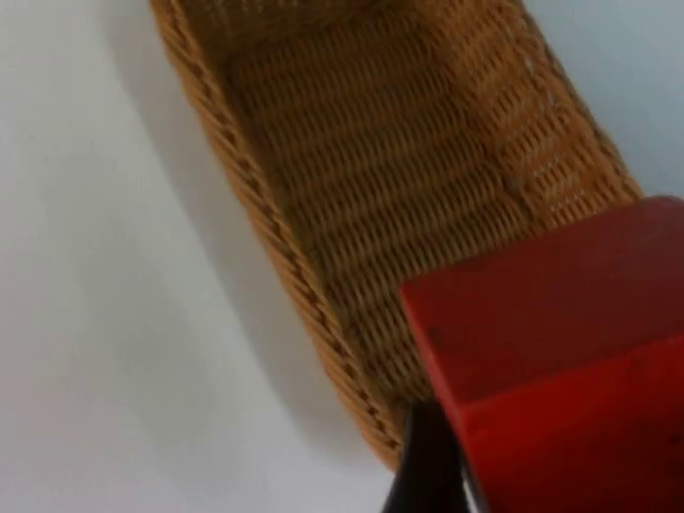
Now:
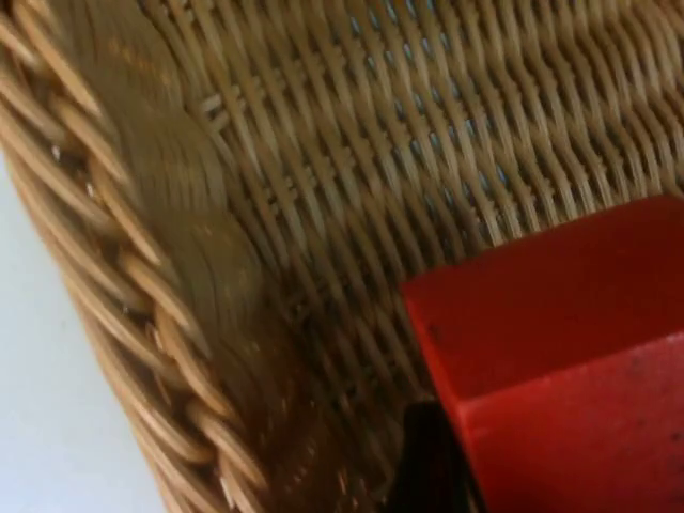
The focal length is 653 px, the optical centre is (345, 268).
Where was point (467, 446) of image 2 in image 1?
on the gripper
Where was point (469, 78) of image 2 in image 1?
[382, 175]
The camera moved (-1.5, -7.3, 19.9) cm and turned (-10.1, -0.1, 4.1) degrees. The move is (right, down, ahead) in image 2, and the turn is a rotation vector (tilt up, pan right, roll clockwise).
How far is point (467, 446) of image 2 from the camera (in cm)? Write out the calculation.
Same point in image 1: it moves with the camera, so can't triangulate
Estimated depth ≈ 8.7 cm
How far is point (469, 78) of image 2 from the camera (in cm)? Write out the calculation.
Same point in image 1: (382, 175)
Lens distortion: small
Without the rotation = (382, 175) rotated by (10.1, 0.1, -4.1) degrees = (373, 51)
Parallax in x = 373 - 469 = -96 px
Pixels from centre = 373 - 345 = 28 px
Depth = (focal length · move right - pixels from centre · move ahead) / parallax = (653 · (-1.5) - 28 · 19.9) / (-96) = (-979.5 - 557.2) / (-96) = -1536.7 / (-96) = 16.0 cm
